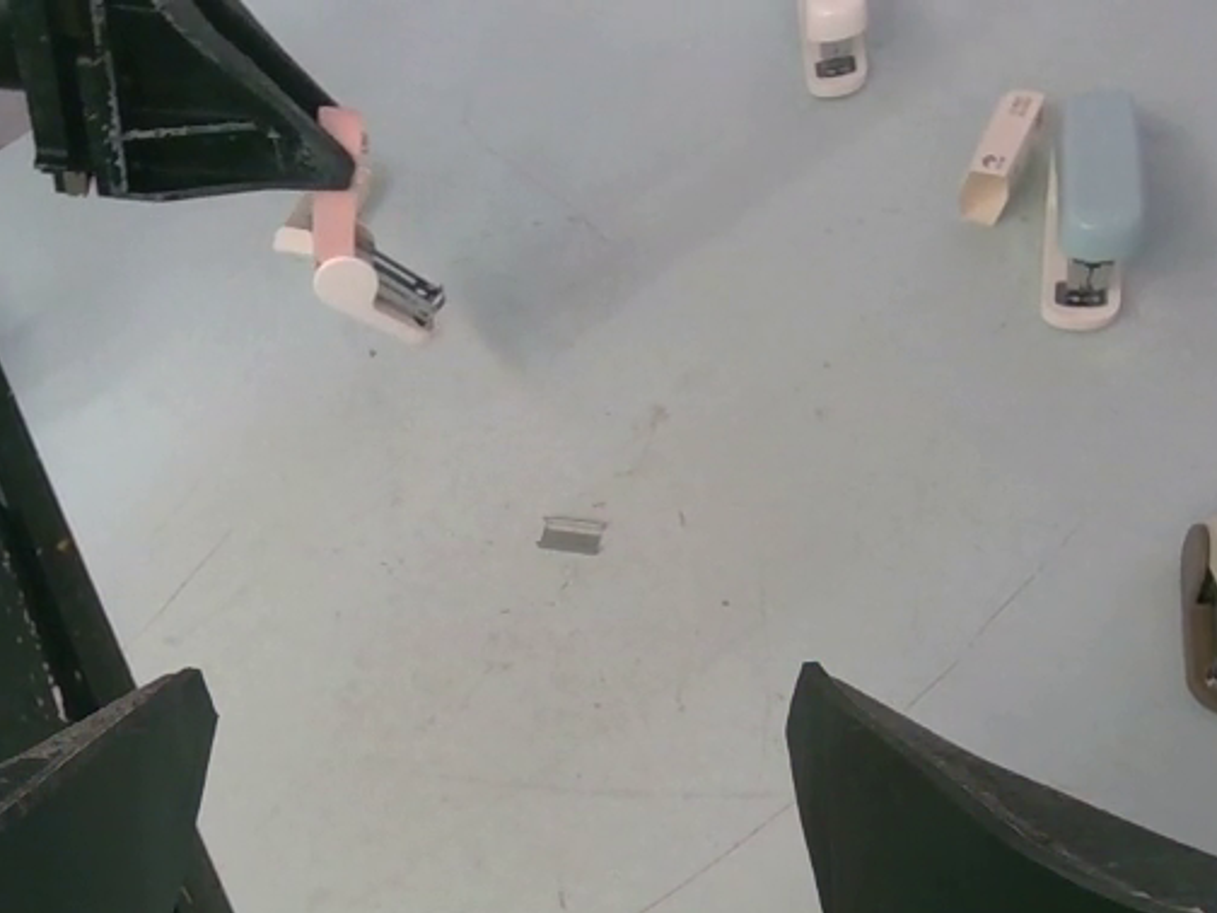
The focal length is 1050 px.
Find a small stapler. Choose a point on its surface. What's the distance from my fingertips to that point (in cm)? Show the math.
Where the fingertips would meet: at (495, 698), depth ≈ 14.9 cm
Small stapler: at (1097, 170), depth ≈ 41.1 cm
Ahead = object depth - fingertip depth = 41.1 - 14.9 = 26.2 cm
Right of the fingertips ≈ 23.7 cm
Down from the fingertips ≈ -18.0 cm
Total distance = √(ahead² + right² + down²) = √(26.2² + 23.7² + (-18.0)²) = 39.7 cm
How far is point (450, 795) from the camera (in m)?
0.414
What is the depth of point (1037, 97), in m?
0.461
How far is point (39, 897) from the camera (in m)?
0.095
